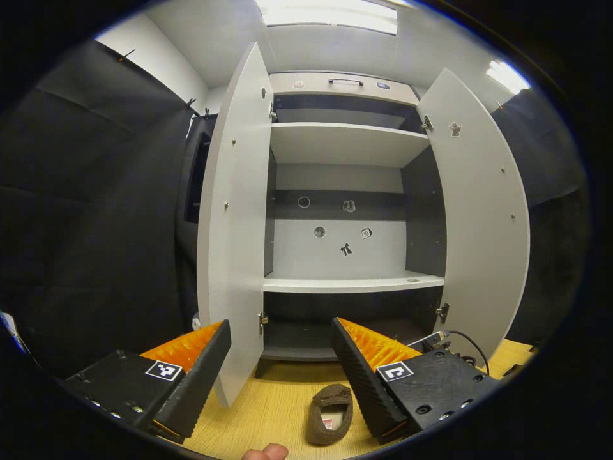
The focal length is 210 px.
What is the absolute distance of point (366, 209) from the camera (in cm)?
73.3

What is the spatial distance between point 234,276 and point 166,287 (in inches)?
30.50

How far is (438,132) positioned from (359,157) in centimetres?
32.1

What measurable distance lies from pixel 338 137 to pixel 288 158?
0.753 ft

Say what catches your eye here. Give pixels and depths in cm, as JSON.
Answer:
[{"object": "open shoe cabinet", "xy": [350, 210], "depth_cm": 73.5}]

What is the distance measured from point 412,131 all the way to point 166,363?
31.46 inches

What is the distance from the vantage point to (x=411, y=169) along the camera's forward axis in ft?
2.109

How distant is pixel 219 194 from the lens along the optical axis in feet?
0.692

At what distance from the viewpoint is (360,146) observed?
590 millimetres

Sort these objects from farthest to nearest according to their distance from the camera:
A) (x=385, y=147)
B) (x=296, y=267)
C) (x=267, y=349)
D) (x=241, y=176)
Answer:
1. (x=296, y=267)
2. (x=385, y=147)
3. (x=267, y=349)
4. (x=241, y=176)

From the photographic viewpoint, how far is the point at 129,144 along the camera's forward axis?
20.36 inches

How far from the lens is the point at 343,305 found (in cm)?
70.6

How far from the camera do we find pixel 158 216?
2.432 feet

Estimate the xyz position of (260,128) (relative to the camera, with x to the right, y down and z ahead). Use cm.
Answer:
(-9.3, -24.9, 38.0)

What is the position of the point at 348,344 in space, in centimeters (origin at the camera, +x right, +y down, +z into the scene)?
(2.8, 8.0, 10.8)

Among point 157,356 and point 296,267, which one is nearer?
point 157,356

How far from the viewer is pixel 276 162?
0.740 m

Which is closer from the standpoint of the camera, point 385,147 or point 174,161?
point 385,147
